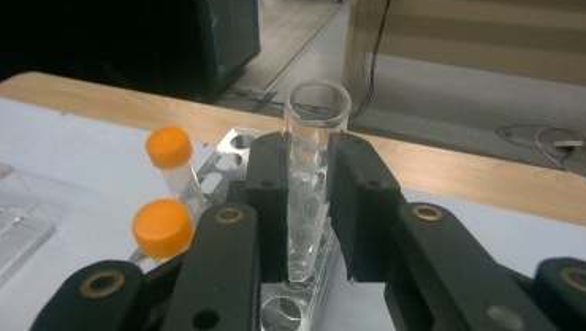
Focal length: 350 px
Q1. Is the spot at x=391, y=129 further back in the scene than the metal rack near x=281, y=309?
a. No b. Yes
A1. b

Q2. Is the gap between the camera and the spot at x=371, y=98 smaller than 80 centimeters?
a. No b. Yes
A2. a

Q3. The spot at x=2, y=51 — depth?
a. 105.4 centimeters b. 210.6 centimeters c. 841.7 centimeters d. 421.1 centimeters
A3. a

Q4. what is distance of the spot at x=431, y=176 to the camera
a. 37.0 centimeters b. 79.6 centimeters
A4. a

Q5. What's the camera depth reading for the spot at x=420, y=34?
a. 130.2 centimeters b. 78.4 centimeters
A5. a

Q6. In terms of depth, which comes first from the camera: the spot at x=124, y=78 or the spot at x=132, y=119?
a. the spot at x=124, y=78 b. the spot at x=132, y=119
A6. b

